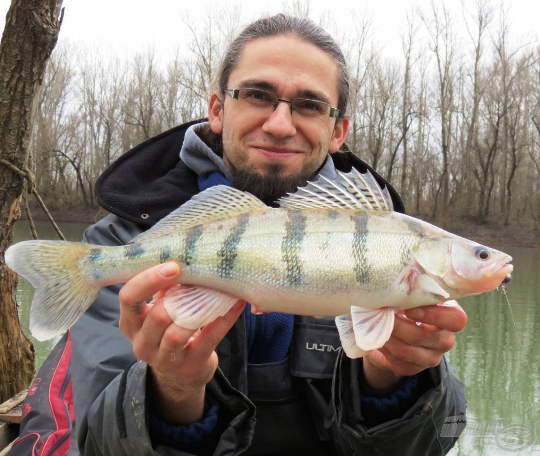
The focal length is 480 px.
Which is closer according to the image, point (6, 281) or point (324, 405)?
point (324, 405)

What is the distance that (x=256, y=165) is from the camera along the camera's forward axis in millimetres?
2463

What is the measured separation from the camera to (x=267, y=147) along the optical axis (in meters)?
2.43

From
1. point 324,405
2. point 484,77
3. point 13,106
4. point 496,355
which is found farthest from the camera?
point 484,77

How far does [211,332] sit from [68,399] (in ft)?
4.32

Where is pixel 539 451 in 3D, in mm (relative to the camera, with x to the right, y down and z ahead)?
(2297, 1906, 4074)

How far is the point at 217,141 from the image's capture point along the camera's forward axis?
2.85 metres

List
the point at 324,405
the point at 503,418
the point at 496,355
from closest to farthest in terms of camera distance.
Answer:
the point at 324,405 < the point at 503,418 < the point at 496,355

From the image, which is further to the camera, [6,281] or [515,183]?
[515,183]

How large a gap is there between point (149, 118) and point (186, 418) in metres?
28.6

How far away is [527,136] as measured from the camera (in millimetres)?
27125

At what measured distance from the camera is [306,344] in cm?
233

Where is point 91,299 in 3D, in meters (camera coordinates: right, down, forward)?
(-0.64, 0.25, 1.70)

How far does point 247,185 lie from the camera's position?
247cm

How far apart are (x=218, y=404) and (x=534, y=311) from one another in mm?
9110

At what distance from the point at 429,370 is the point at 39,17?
3.10 m

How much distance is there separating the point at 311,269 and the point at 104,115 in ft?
102

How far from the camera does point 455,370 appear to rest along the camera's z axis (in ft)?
19.8

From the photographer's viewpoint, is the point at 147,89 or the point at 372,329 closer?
the point at 372,329

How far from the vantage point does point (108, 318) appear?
2.18 m

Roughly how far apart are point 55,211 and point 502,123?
87.8 ft

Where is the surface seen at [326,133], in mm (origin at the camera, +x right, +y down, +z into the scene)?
(297, -497, 2525)

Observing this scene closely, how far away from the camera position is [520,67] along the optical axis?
24797mm
